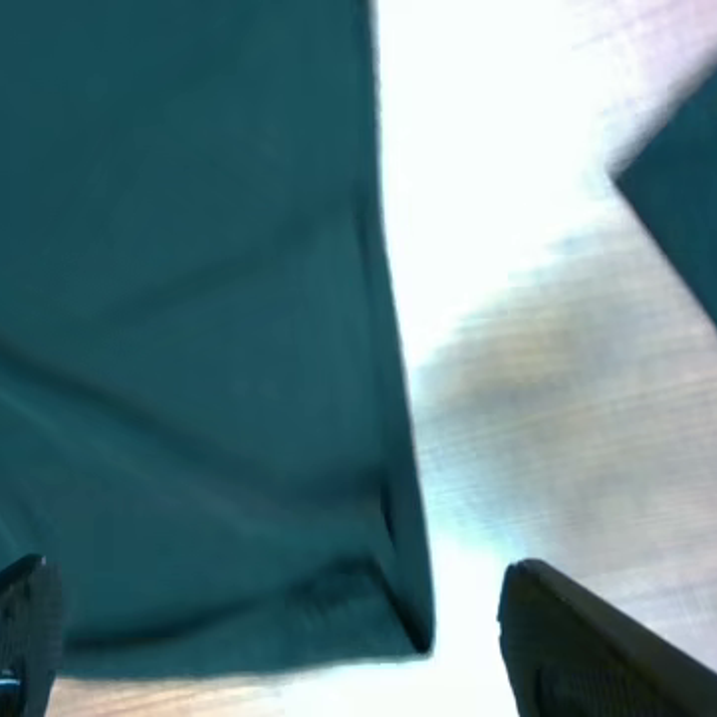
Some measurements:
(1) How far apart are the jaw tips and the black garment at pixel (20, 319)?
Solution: 30.9 centimetres
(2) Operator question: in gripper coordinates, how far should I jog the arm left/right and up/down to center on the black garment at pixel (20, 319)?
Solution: left: 14.7 centimetres, down: 6.1 centimetres
